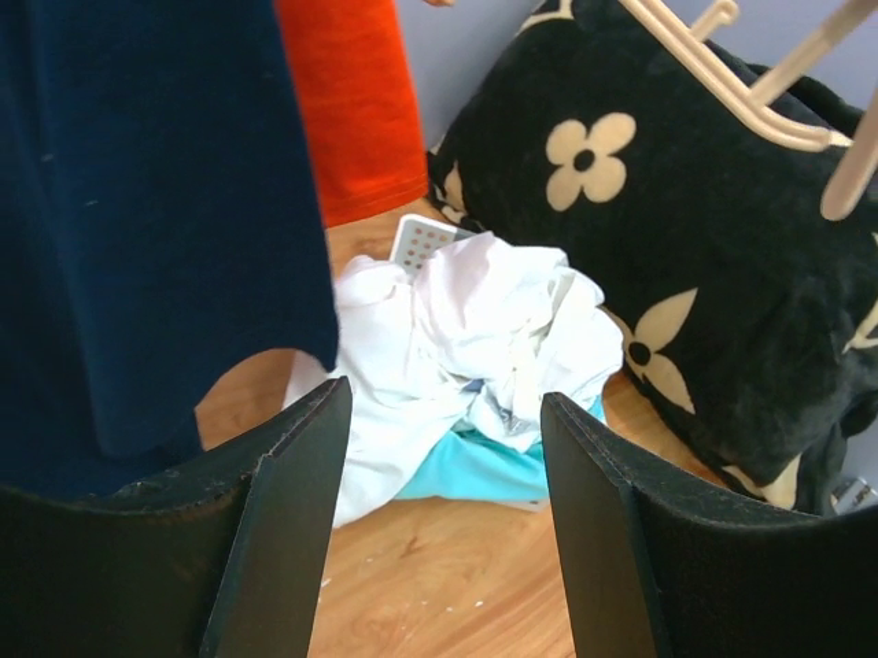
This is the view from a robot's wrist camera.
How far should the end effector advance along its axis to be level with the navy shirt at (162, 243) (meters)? 0.061
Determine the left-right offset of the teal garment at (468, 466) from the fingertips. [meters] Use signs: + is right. 0.015
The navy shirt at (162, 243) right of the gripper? No
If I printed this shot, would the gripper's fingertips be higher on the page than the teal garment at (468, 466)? Yes
